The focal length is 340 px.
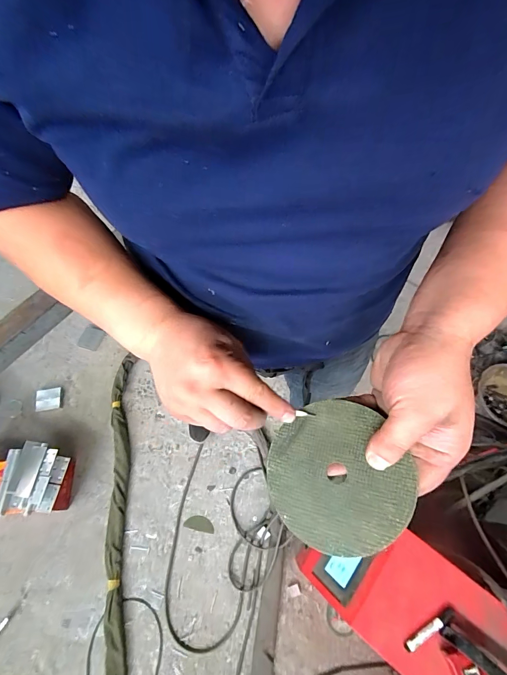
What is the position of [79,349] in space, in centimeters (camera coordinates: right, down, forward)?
(-71.8, 4.8, 138.7)

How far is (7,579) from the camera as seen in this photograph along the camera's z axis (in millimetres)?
1073

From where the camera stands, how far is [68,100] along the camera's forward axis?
178 mm

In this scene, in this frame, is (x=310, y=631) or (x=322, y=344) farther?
(x=310, y=631)

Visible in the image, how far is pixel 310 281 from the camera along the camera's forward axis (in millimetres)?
286

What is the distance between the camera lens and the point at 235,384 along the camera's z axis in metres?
0.265

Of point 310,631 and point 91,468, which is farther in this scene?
point 91,468

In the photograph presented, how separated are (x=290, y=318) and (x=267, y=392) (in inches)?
3.04

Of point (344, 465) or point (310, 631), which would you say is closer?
point (344, 465)

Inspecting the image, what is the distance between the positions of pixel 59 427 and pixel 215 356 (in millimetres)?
1295

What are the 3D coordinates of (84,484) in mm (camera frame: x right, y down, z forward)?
(-601, 523, 1192)

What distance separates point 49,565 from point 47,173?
1.296m

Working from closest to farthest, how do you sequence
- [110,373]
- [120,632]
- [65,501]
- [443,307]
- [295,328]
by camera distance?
[443,307]
[295,328]
[120,632]
[65,501]
[110,373]

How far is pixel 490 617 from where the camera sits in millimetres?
750

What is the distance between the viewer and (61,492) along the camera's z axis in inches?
43.13

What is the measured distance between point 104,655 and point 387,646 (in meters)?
0.828

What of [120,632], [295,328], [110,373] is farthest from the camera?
[110,373]

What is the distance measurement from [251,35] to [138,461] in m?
1.284

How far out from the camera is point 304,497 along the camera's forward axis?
271 millimetres

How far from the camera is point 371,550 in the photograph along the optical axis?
24.5 centimetres

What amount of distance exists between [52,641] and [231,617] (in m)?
0.535

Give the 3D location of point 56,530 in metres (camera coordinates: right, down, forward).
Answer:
(-0.671, 0.659, 1.142)

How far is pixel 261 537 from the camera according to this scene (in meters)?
1.122
